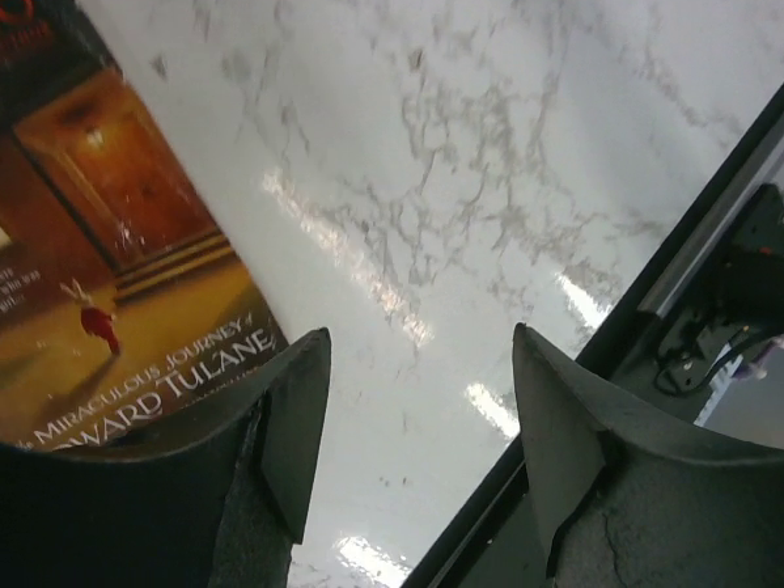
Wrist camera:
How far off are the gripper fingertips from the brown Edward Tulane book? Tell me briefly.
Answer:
13.5 centimetres, roughly.
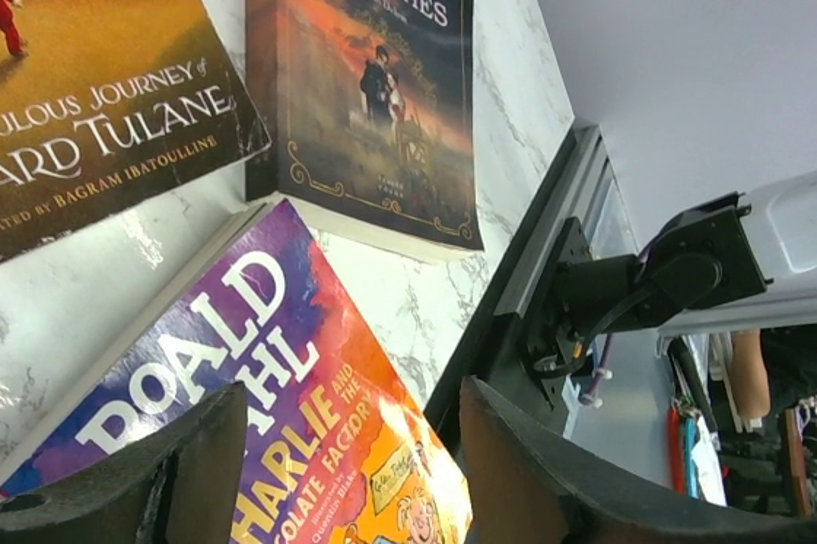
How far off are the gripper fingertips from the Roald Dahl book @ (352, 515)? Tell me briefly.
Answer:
10.4 centimetres, roughly.
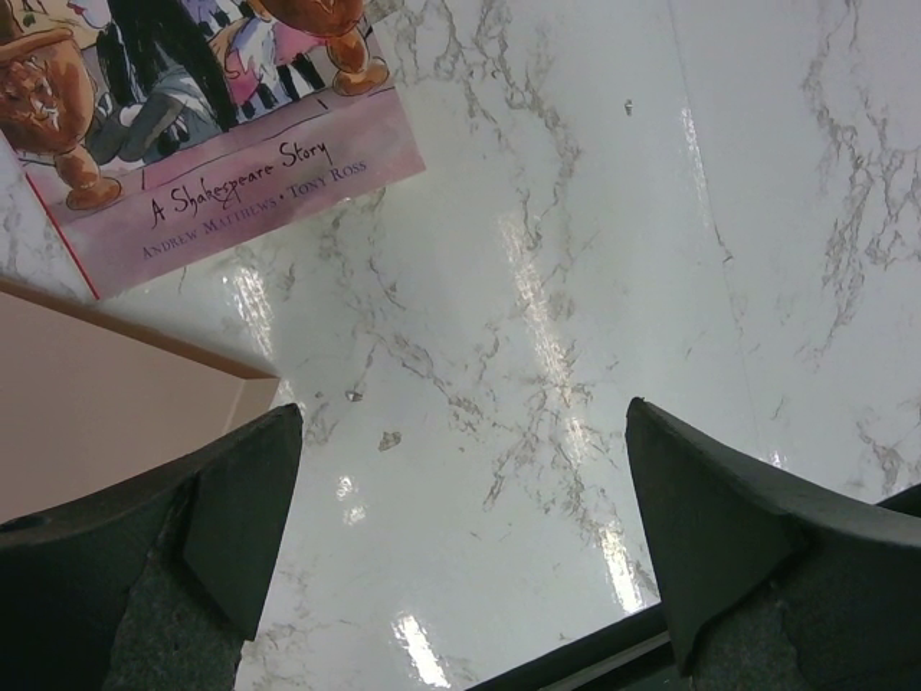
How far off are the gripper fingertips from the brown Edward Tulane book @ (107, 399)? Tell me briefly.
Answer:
13.7 centimetres, roughly.
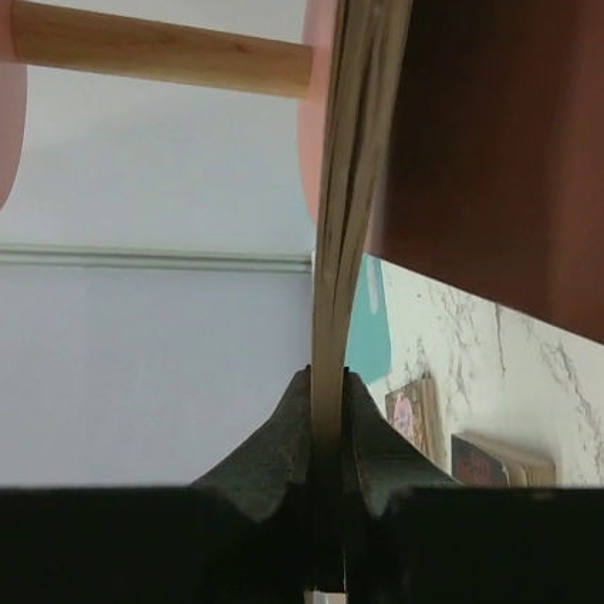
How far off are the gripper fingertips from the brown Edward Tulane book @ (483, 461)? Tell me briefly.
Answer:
33.8 centimetres, roughly.
